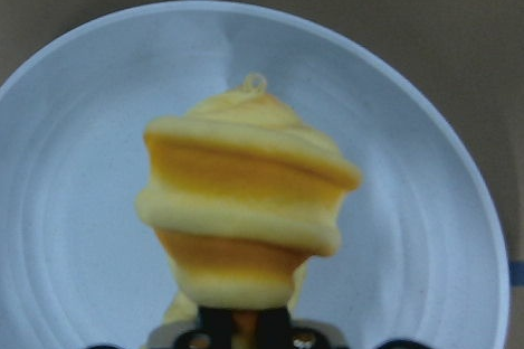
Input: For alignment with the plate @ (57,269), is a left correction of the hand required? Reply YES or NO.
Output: YES
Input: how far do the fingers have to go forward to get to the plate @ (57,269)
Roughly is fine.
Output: 6 centimetres
